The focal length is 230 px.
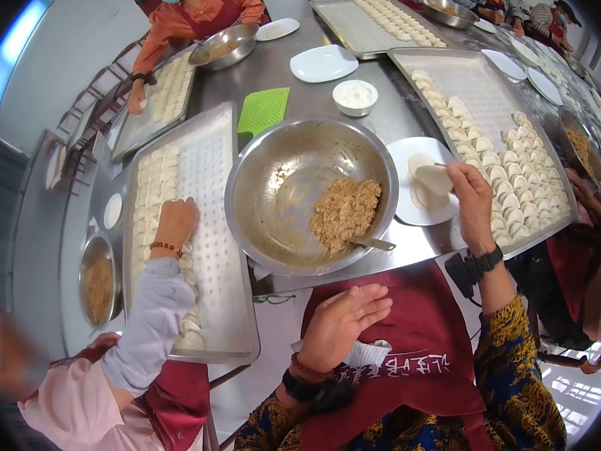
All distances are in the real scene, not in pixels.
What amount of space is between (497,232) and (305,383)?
43.0cm

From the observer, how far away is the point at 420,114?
1.580 ft

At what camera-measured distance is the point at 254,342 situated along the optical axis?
1.117 feet

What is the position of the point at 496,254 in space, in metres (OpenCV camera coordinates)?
(0.289, 0.042, 0.247)

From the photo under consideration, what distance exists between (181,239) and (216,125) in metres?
0.33

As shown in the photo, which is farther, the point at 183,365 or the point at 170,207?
the point at 183,365

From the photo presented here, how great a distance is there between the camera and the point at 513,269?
47.8 cm

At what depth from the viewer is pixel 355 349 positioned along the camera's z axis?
0.32 metres

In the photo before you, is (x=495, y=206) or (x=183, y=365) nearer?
(x=495, y=206)

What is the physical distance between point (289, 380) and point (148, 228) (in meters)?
0.49

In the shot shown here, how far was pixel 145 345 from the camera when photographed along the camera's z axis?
0.786 ft

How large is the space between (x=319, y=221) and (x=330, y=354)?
0.23 m

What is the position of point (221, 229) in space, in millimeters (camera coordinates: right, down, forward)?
(-165, 8, 462)

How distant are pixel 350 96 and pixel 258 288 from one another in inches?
17.98

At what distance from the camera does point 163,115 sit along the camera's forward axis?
2.096 feet

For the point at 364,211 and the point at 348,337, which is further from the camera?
the point at 364,211

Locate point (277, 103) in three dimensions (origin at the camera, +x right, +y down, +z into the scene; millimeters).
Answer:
(-60, -313, 530)

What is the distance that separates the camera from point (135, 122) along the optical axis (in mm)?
705

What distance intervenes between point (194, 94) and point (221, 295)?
2.290ft

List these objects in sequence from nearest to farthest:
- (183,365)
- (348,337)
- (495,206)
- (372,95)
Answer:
(348,337) < (495,206) < (372,95) < (183,365)

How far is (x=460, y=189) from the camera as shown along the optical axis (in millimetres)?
280

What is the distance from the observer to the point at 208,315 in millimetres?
413

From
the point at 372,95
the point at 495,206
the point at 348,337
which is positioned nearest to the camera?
the point at 348,337
